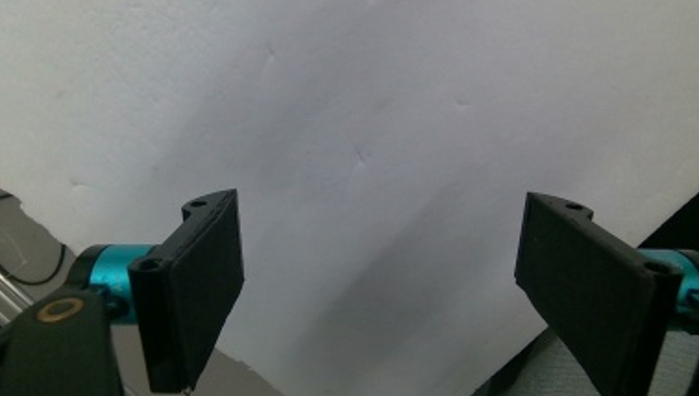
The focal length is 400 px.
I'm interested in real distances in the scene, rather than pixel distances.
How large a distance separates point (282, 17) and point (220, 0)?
0.021 metres

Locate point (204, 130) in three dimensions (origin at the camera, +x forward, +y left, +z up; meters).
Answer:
(0.135, 0.049, 0.023)

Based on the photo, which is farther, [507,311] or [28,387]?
[507,311]

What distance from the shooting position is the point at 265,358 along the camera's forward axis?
5.80 inches

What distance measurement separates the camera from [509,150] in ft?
0.414

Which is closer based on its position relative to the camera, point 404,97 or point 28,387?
point 28,387

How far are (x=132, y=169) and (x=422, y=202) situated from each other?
102mm

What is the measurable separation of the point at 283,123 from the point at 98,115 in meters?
0.067

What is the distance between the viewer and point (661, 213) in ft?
0.411

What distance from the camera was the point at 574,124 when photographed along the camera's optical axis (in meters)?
0.123

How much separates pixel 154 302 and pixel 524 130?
111mm

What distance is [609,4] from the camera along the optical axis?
11.6 cm

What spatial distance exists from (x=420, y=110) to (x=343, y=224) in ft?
0.148

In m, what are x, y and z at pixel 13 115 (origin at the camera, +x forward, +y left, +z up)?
(0.142, 0.122, 0.030)

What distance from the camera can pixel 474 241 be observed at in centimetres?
13.2

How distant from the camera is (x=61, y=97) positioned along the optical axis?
0.139m

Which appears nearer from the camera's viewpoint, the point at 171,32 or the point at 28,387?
the point at 28,387

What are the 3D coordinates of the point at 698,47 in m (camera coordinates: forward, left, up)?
(0.116, -0.100, 0.043)

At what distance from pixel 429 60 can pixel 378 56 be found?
1.6cm

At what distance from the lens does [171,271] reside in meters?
0.067

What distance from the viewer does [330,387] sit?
0.482 feet
